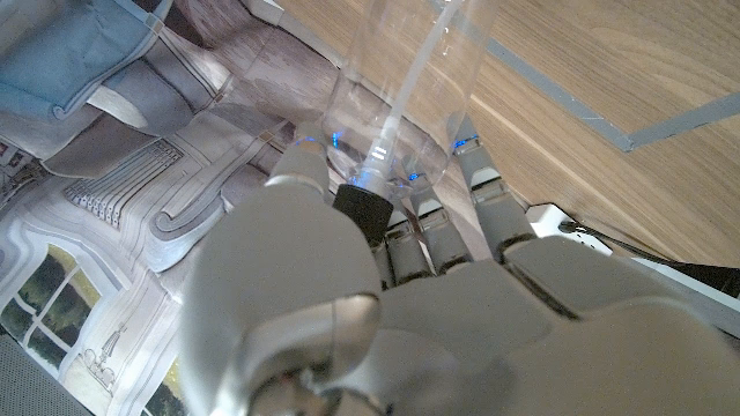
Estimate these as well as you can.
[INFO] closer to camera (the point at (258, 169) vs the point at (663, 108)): the point at (663, 108)
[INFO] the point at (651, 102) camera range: 235 mm
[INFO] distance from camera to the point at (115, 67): 550 mm
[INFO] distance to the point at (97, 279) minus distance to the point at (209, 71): -83 mm
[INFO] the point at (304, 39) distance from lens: 592 mm
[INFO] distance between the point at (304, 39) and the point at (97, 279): 626 mm
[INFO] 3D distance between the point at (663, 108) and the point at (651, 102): 10 mm
